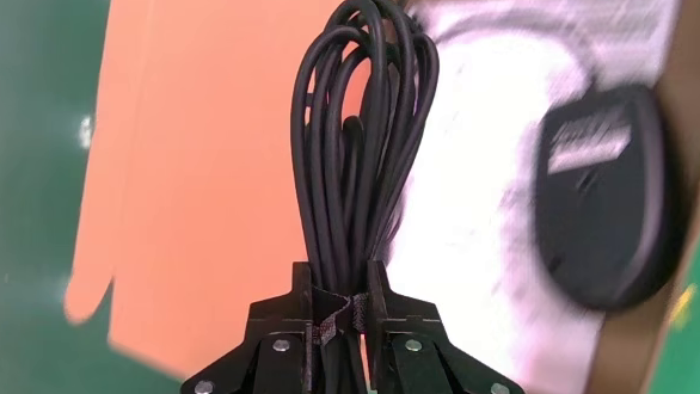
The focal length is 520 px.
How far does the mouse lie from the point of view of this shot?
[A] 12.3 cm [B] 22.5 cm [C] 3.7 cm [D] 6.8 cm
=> B
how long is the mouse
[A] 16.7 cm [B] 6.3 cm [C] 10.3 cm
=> C
